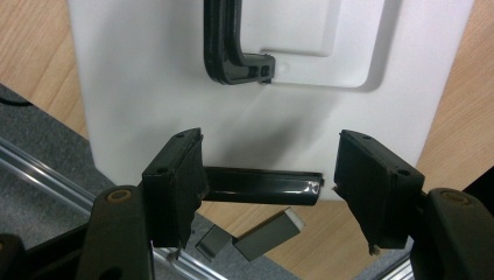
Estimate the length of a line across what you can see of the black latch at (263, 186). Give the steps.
True span ≈ 1.9 cm
Edges: (262, 204), (264, 170)
Apparent span = sqrt((264 - 262)^2 + (204 - 170)^2) = 34 px
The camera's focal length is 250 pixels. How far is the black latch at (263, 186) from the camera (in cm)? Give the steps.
Distance = focal length * true span / apparent span = 250 * 1.9 / 34 = 14.0 cm
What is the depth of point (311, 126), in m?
0.128
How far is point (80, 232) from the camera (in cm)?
6.7
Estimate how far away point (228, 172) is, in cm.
13.2
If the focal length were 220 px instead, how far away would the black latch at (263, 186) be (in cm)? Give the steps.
Distance = focal length * true span / apparent span = 220 * 1.9 / 34 = 12.3 cm
